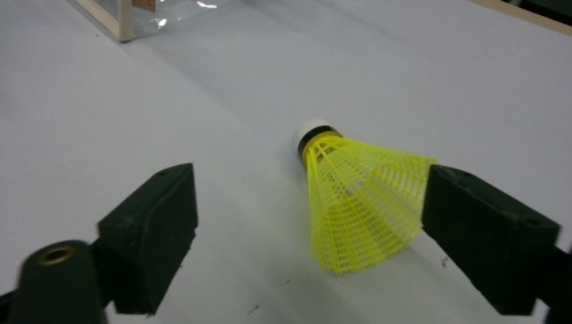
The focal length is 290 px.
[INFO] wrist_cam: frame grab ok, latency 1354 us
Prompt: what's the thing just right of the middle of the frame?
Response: a shuttlecock

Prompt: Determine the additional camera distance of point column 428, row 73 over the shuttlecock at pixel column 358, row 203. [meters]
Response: 0.080 meters

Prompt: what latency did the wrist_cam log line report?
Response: It reported a latency of 1354 us.

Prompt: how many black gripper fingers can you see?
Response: two of them

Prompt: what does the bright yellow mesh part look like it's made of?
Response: It looks like it's made of plastic.

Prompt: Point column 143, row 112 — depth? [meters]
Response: 0.195 meters

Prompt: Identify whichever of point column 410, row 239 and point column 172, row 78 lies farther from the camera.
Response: Point column 172, row 78

